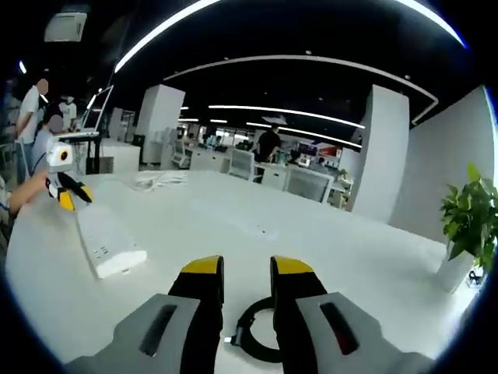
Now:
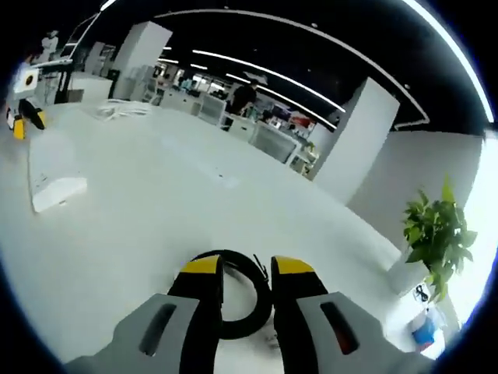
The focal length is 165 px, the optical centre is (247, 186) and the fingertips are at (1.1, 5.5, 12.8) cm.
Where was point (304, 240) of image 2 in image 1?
[347, 272]
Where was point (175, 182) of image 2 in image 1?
[222, 245]
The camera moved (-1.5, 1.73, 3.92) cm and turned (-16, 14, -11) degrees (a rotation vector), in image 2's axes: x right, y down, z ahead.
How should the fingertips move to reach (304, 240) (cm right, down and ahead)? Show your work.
Match in image 1: (347, 272)
Lens distortion: too large to triangulate
Depth ≈ 32.7 cm
Right of the camera ≈ 12.3 cm
Down from the camera ≈ 11.6 cm
From the fingertips = (right, down, depth) - fingertips = (12.3, 11.6, 32.7) - (1.1, 5.5, 12.8) = (11.2, 6.1, 19.9) cm
Would closing now pinch that exact spot? no
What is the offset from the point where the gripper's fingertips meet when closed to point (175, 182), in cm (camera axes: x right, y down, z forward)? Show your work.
Match in image 1: (222, 245)
Lens distortion: small
Corrected for the turn = (222, 245) rotated by (16, -14, 11) degrees = (174, 189)
Parallax in y = 189 - 182 = 7 px, too small to triangulate
Depth ≈ 28.6 cm
Right of the camera ≈ -13.4 cm
Down from the camera ≈ -0.7 cm
From the fingertips = (right, down, depth) - fingertips = (-13.4, -0.7, 28.6) - (1.1, 5.5, 12.8) = (-14.5, -6.2, 15.8) cm
Would closing now pinch that exact spot? no
